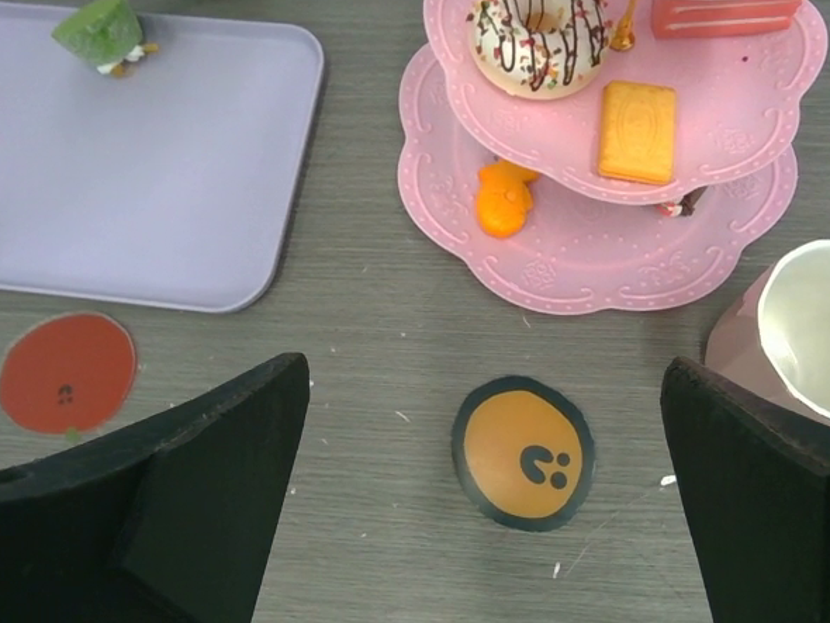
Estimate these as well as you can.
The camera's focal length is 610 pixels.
Suppose the pink mug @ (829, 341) were carried across to the other side of the gripper. Would the gripper then be to the right of it, as the camera sees it?
Yes.
On which side of the pink mug, left or right as the camera sees it, should a brace go so it doesn't tip when the gripper pulls it sideways?
Left.
